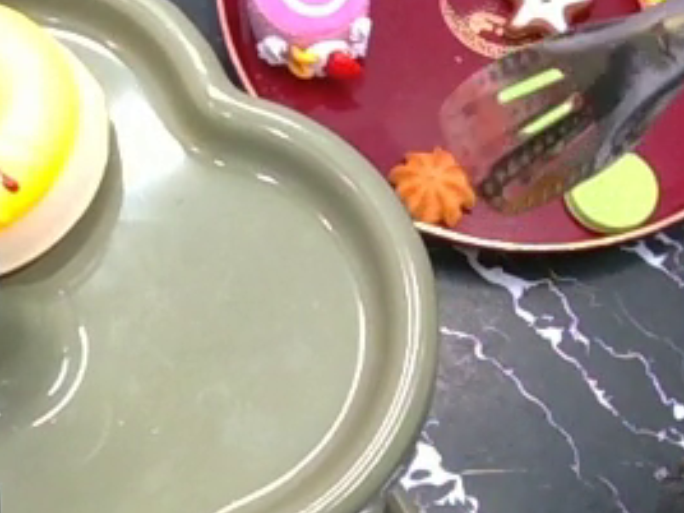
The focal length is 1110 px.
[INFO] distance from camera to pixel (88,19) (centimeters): 28.1
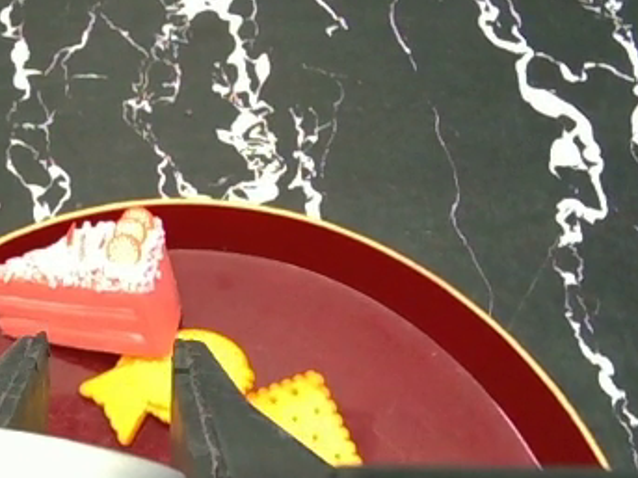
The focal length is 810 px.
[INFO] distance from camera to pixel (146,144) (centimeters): 35.6
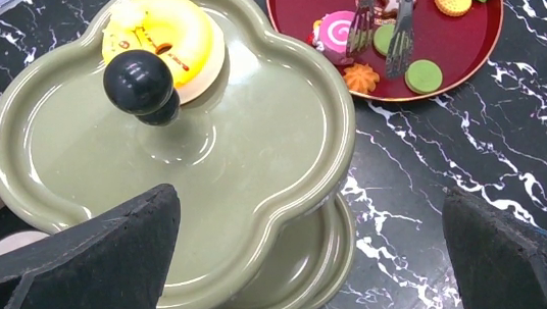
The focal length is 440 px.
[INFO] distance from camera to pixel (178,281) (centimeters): 23.9
